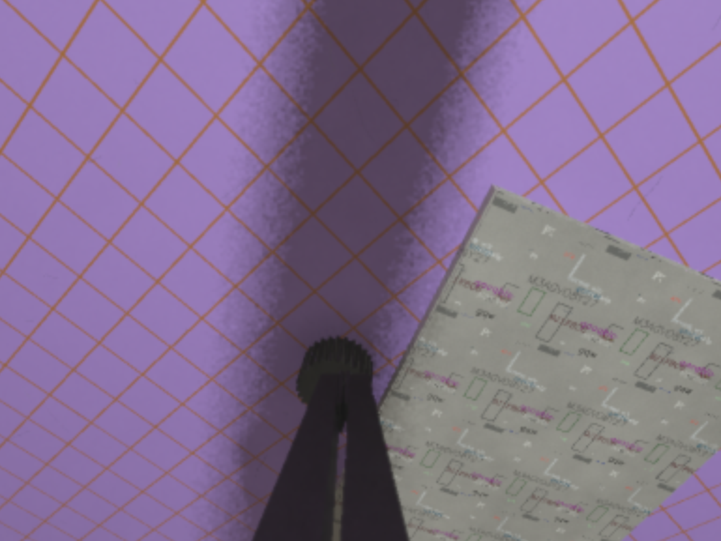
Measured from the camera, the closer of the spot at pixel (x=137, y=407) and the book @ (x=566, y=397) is the book @ (x=566, y=397).
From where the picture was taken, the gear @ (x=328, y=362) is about 20 centimeters away.
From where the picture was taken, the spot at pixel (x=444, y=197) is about 19 centimeters away.
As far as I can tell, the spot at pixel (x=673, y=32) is 16 centimeters from the camera.
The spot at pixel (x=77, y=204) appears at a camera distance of 20 centimeters.
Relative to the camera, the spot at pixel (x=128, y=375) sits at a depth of 24 centimeters.
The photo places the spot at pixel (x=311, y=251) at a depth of 20 centimeters.
